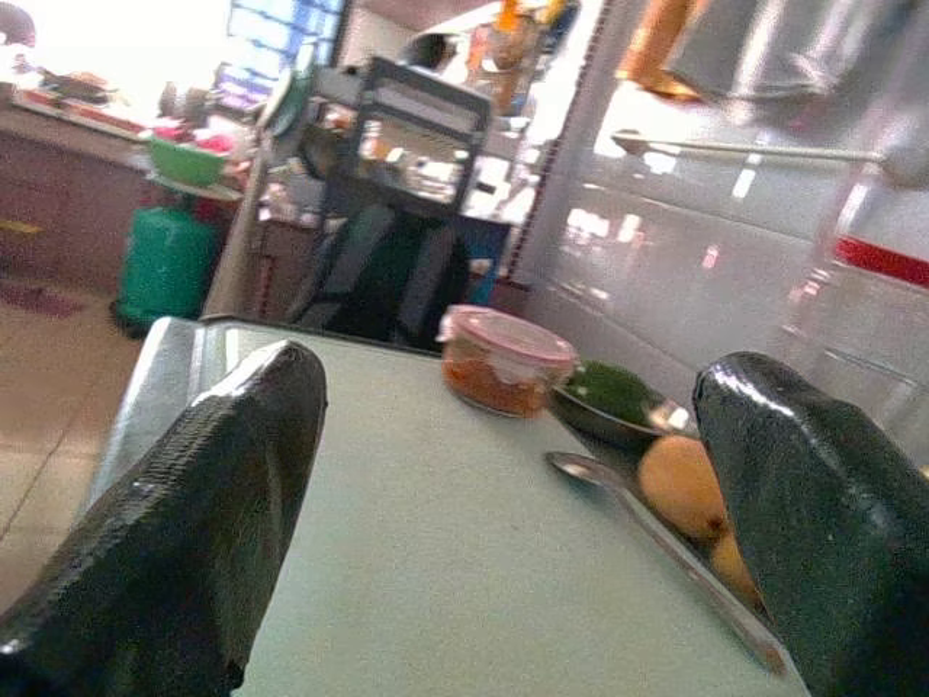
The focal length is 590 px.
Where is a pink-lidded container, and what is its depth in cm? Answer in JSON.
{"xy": [500, 357], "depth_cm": 43.6}
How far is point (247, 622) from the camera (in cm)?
7.2
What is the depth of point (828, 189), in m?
0.763
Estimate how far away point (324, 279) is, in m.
1.002
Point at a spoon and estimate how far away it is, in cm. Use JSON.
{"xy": [652, 522], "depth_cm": 34.0}
